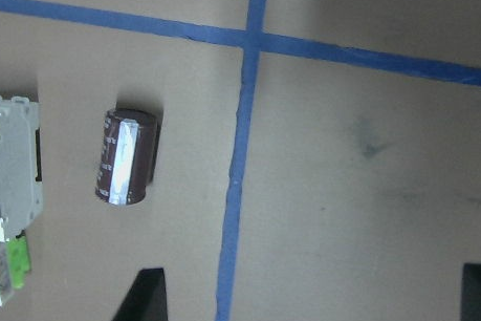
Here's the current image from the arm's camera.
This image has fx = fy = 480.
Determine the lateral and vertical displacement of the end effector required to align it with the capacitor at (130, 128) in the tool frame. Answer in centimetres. left by 9.2; up by 3.2
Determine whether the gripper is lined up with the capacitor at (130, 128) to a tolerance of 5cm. no
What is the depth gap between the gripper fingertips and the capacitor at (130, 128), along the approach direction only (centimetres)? 11.4
